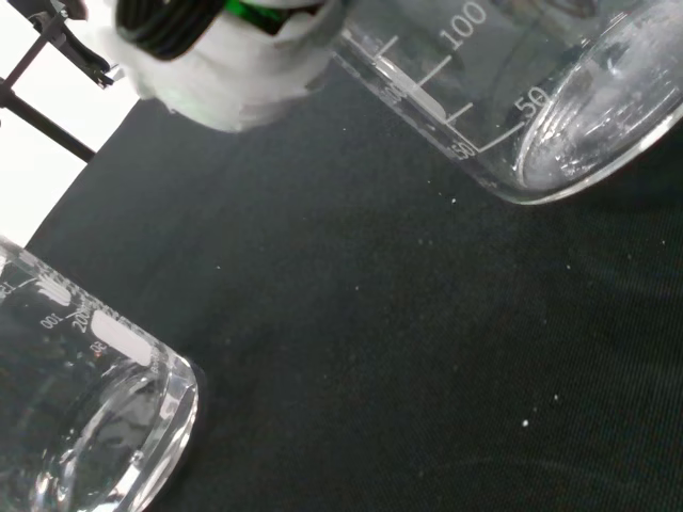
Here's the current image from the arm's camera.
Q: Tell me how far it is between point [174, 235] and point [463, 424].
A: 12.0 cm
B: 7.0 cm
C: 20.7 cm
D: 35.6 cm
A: C: 20.7 cm
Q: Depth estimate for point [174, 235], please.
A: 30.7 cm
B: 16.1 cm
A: A: 30.7 cm
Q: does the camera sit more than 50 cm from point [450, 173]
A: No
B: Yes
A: A: No
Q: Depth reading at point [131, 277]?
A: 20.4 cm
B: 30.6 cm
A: B: 30.6 cm
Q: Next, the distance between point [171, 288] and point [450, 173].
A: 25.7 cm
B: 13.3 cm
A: B: 13.3 cm
